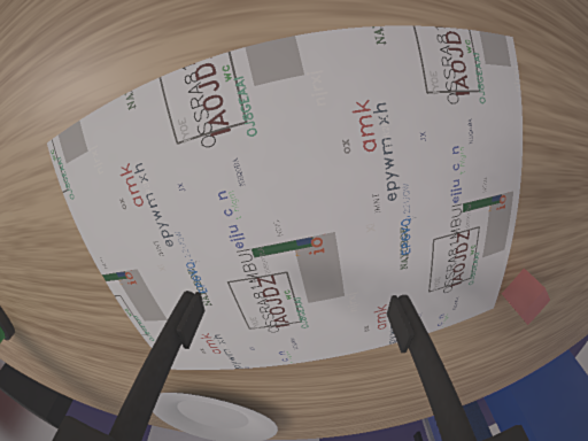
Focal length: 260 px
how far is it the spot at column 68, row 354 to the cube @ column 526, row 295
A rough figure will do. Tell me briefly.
Roughly 48cm.
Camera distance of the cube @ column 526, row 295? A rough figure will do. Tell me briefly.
Estimated at 14cm.
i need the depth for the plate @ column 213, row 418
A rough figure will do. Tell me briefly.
23cm, roughly.
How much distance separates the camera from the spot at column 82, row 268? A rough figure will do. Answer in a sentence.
Its depth is about 15cm.
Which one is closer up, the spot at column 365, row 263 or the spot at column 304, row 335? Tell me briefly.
Closer: the spot at column 365, row 263
